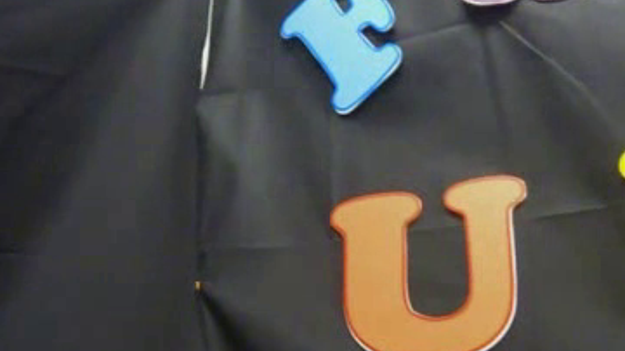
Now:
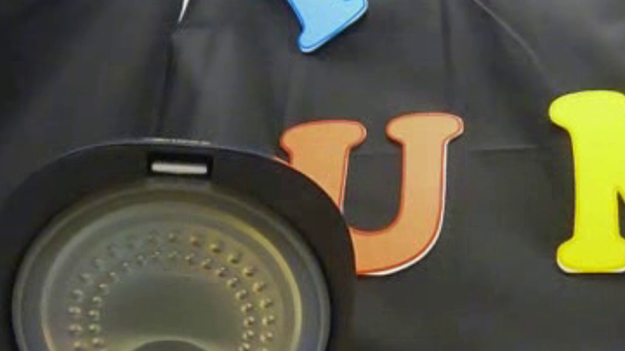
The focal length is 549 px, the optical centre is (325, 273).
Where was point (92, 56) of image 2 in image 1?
[116, 141]
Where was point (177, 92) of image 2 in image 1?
[213, 170]
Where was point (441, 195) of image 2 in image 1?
[512, 270]
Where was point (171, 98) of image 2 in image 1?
[206, 176]
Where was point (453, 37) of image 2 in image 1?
[501, 83]
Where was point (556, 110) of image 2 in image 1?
out of view
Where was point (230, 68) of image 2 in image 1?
[264, 139]
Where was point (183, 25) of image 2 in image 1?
[206, 93]
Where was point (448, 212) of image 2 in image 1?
[521, 288]
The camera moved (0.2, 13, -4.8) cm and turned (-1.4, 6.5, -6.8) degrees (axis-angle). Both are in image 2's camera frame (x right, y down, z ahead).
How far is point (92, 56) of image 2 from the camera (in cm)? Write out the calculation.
Same point in image 1: (116, 141)
Lens distortion: too large to triangulate
Depth: about 91.9 cm
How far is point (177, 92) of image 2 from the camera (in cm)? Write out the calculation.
Same point in image 1: (213, 170)
Lens distortion: too large to triangulate
Depth: about 101.7 cm
